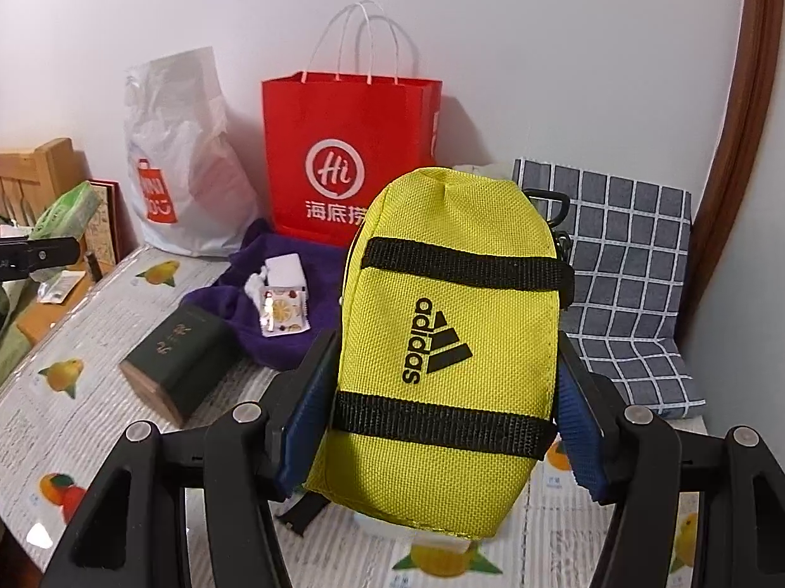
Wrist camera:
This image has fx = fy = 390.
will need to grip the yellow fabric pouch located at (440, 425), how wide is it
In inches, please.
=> It's about 2.2 in across.
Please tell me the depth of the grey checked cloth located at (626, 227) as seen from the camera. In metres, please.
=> Maybe 0.466 m.
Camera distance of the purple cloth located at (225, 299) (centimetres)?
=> The purple cloth located at (225, 299) sits about 44.8 cm away.
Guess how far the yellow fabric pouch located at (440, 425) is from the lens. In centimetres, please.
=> Around 8.7 cm.
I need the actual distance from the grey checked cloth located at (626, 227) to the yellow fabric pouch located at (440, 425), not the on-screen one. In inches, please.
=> Around 17.8 in, point to point.
